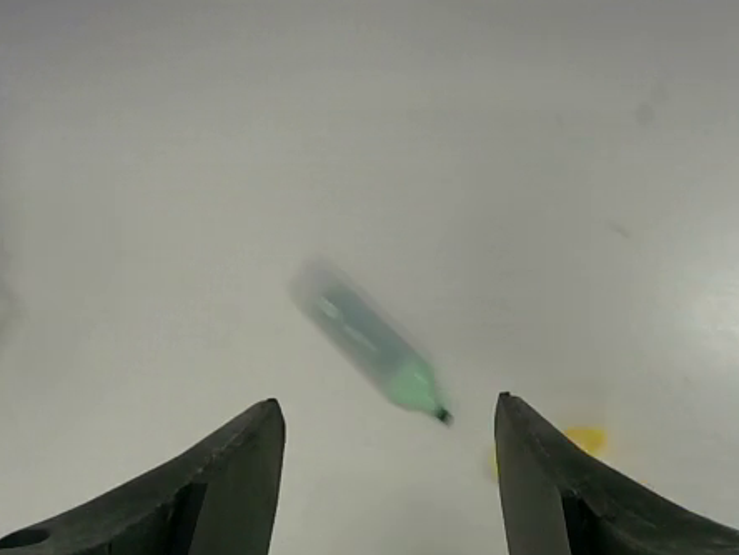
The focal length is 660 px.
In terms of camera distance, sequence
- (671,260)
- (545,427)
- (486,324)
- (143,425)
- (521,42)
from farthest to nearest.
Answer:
1. (143,425)
2. (521,42)
3. (486,324)
4. (671,260)
5. (545,427)

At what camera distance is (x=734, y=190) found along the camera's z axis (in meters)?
0.249

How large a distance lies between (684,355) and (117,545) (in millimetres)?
229

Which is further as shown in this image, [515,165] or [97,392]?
[97,392]

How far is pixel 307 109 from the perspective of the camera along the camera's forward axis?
348 mm

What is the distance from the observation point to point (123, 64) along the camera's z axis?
41.6cm

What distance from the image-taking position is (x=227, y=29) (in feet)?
1.260

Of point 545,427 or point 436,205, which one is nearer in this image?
point 545,427

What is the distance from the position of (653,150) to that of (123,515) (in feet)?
0.816

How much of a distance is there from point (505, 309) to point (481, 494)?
79 millimetres

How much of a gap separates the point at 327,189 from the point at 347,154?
0.065 feet

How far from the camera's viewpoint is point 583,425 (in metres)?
0.255

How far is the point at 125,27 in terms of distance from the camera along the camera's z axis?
422mm

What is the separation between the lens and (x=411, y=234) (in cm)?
30.6

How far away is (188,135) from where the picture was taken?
1.249ft

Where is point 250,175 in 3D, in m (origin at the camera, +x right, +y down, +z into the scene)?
(-0.062, -0.053, 0.355)

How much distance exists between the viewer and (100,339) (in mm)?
380

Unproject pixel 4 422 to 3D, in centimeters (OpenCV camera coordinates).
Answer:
(-22.0, 8.8, 40.3)

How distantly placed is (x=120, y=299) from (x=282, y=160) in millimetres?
124

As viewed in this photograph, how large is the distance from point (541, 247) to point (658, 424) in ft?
0.282

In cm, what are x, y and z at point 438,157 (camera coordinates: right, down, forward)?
(3.2, -5.5, 30.8)

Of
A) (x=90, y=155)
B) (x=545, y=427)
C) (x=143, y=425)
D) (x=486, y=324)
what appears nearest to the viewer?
(x=545, y=427)

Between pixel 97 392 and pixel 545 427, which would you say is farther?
pixel 97 392
